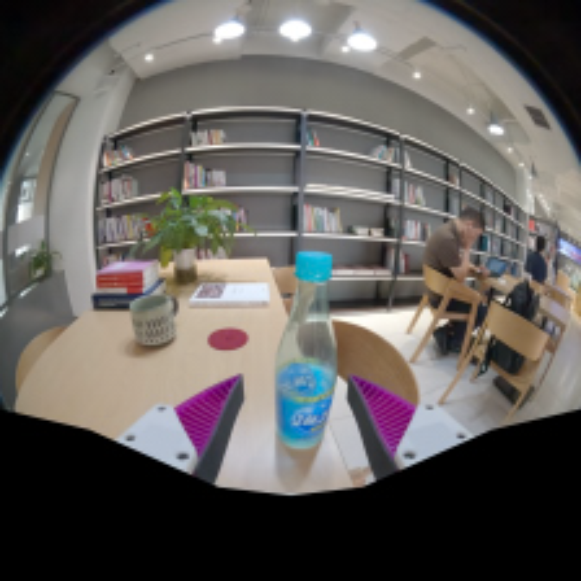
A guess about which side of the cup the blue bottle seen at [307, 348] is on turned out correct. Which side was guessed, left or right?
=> right
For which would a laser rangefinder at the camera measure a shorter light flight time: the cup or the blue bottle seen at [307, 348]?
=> the blue bottle
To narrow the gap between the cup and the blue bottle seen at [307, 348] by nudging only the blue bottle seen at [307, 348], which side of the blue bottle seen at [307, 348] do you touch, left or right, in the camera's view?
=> right
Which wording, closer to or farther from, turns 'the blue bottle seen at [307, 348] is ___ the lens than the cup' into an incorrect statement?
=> farther from
